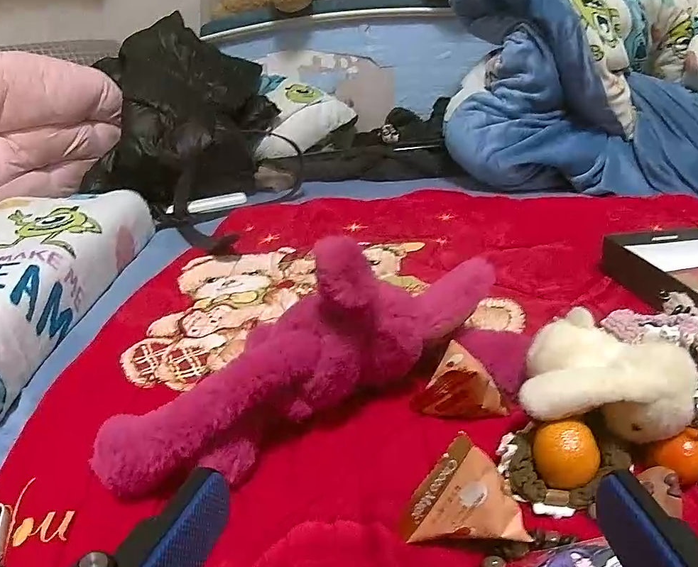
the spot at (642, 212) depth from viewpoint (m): 0.597
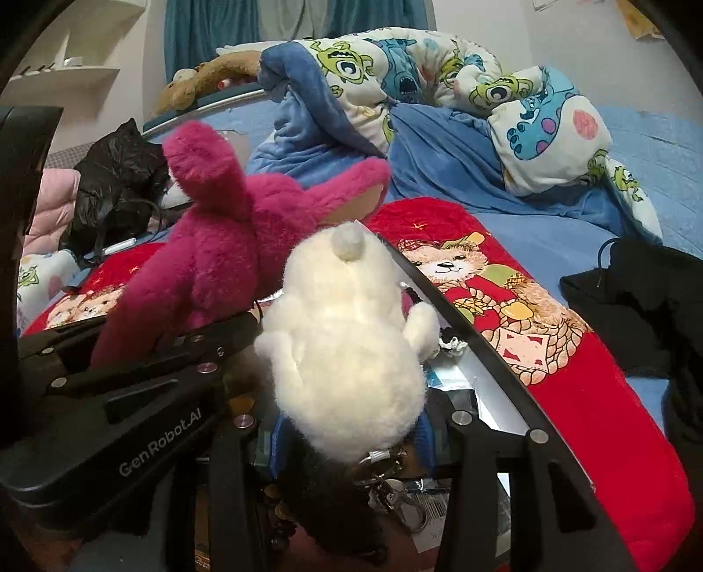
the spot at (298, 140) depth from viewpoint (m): 0.589
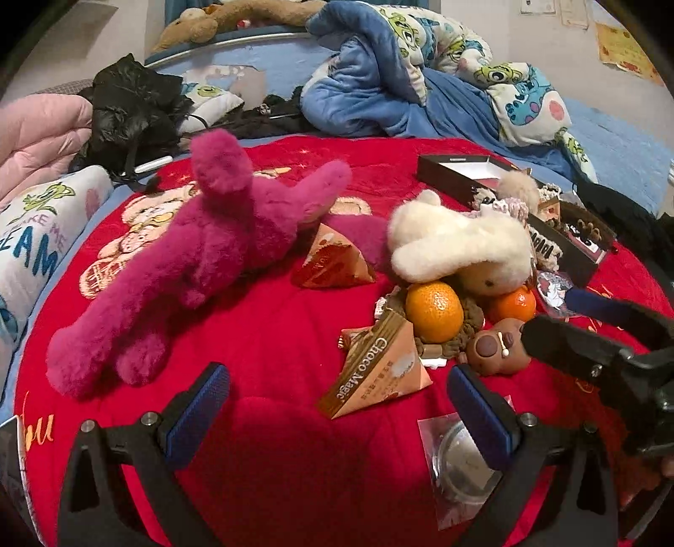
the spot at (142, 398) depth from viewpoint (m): 0.107
